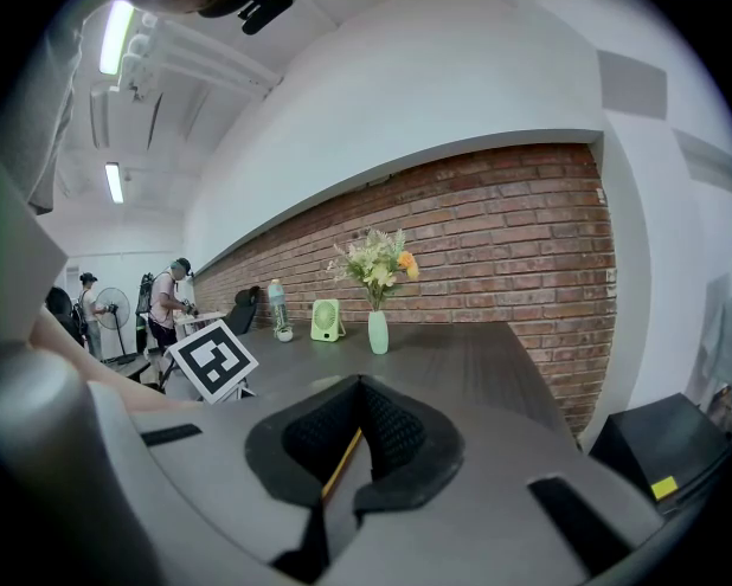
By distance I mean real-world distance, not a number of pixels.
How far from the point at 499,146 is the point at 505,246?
389 mm

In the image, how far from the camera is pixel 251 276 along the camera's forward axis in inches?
57.04

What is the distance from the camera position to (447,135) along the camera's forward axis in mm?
478

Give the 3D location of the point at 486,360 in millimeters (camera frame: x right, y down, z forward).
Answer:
(292, 165, 372)

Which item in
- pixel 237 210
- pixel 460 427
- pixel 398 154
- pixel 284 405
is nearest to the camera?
pixel 460 427

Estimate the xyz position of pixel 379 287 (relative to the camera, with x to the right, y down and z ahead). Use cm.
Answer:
(3.5, -1.5, 45.1)

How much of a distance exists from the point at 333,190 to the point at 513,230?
79.3cm

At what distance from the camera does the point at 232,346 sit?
159 millimetres

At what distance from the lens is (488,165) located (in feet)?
1.74

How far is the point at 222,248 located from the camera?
148.8cm

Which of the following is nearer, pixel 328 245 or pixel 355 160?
pixel 355 160

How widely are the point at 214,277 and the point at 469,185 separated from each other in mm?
2940

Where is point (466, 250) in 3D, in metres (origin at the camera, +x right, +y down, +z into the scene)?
(0.390, -0.166, 0.634)

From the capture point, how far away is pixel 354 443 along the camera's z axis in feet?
0.70

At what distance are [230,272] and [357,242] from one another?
5.602 ft

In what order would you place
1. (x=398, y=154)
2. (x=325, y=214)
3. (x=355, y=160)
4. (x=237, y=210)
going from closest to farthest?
(x=398, y=154), (x=355, y=160), (x=325, y=214), (x=237, y=210)

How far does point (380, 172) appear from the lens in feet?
2.20

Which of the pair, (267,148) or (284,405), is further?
(267,148)

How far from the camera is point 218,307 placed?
2099mm

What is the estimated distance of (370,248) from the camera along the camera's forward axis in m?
0.42

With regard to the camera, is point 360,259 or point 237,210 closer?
point 360,259

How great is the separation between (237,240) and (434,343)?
5.304ft

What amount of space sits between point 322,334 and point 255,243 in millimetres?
1191
